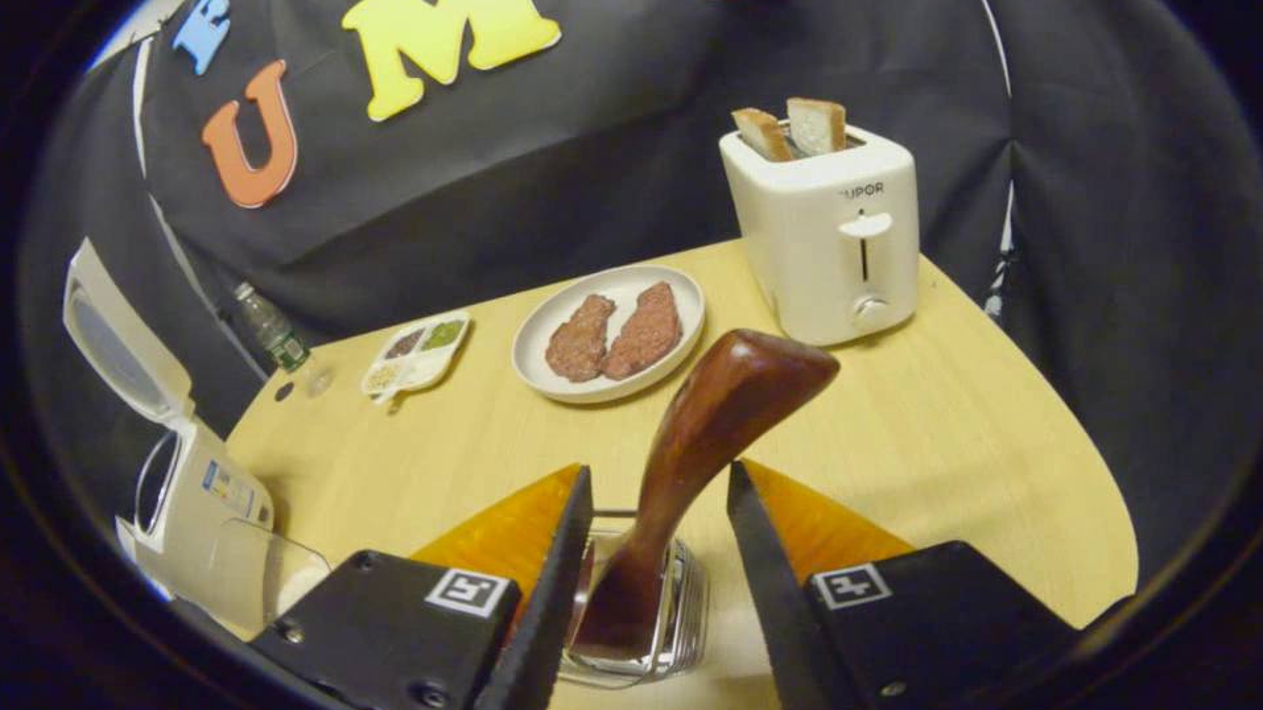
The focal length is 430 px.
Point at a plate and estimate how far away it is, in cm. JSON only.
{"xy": [616, 284], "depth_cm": 50.3}
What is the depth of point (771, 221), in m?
0.280
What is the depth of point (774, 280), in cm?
32.4
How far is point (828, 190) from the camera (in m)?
0.247
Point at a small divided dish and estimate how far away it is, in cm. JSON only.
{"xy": [422, 343], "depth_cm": 52.9}
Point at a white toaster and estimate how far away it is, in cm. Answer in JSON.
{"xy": [828, 207], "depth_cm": 25.2}
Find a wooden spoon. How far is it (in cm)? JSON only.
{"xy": [704, 419], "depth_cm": 10.5}
